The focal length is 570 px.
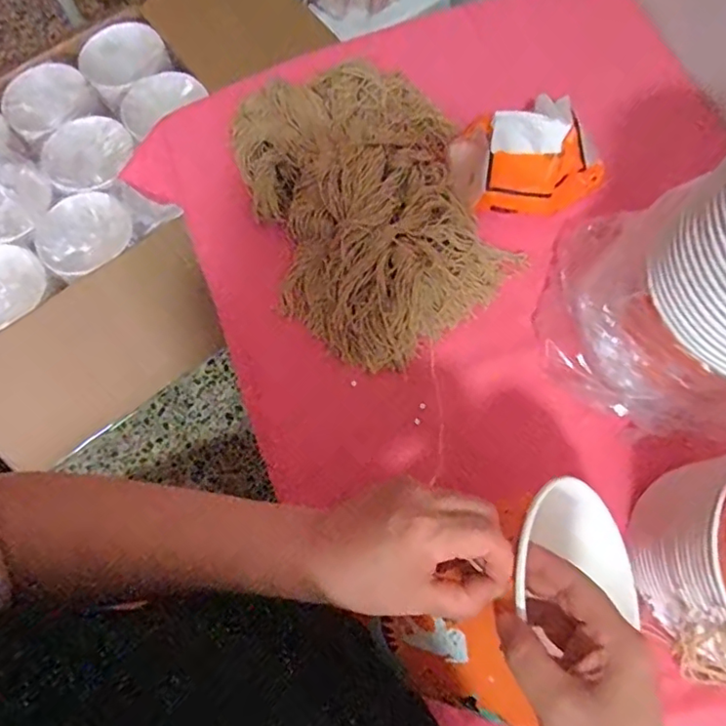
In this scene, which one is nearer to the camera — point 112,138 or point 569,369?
point 569,369

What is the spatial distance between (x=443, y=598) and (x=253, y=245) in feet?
1.366

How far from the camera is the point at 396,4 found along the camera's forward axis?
1.029 m

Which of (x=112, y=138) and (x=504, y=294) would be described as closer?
(x=504, y=294)

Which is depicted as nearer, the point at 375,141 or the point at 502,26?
the point at 375,141

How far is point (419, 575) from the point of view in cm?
30.5

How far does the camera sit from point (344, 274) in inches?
21.25

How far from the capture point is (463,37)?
2.187 feet

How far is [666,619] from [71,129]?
114.9 centimetres

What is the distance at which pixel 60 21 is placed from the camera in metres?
1.575

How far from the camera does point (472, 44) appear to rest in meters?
0.665

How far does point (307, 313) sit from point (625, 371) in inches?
11.87

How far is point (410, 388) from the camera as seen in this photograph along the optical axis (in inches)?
21.77

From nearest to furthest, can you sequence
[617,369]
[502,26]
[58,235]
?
1. [617,369]
2. [502,26]
3. [58,235]

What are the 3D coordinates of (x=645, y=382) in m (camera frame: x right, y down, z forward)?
(0.247, 0.017, 0.495)

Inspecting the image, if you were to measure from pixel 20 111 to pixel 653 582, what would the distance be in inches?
46.27

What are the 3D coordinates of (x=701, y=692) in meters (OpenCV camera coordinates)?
(0.276, 0.269, 0.462)

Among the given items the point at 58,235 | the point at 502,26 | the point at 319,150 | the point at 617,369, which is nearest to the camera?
the point at 617,369

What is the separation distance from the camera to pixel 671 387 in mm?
483

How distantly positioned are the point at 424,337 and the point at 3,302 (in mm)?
749

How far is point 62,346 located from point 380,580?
2.585ft

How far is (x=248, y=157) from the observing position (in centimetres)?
58.6

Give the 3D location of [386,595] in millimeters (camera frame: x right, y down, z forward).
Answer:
(13, 128, 311)
